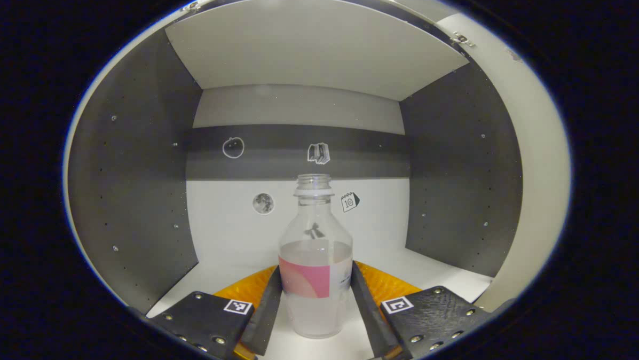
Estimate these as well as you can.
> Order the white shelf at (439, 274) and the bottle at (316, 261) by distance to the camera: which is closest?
the bottle
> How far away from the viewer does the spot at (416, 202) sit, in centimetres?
36.3 centimetres
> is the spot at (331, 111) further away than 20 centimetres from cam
yes
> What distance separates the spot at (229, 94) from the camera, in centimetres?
28.3 centimetres
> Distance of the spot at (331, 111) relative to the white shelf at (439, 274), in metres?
0.438 metres
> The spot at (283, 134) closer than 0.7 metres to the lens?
yes
